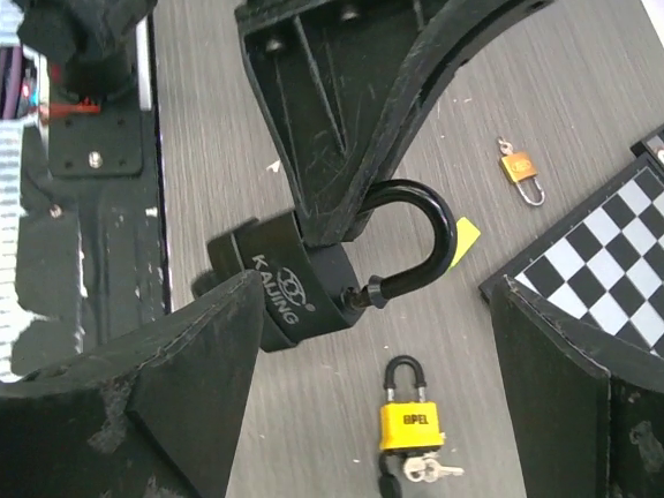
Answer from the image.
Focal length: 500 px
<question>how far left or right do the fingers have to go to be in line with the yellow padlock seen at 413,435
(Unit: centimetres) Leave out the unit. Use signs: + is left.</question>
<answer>-2.4</answer>
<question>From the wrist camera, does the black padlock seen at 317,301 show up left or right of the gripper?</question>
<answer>left</answer>
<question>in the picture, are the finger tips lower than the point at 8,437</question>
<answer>no</answer>
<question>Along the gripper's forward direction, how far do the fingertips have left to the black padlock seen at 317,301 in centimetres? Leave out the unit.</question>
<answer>1.8</answer>
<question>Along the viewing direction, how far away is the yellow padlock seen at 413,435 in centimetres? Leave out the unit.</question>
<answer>39.0</answer>
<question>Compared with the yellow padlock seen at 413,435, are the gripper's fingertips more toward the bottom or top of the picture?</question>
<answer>top</answer>
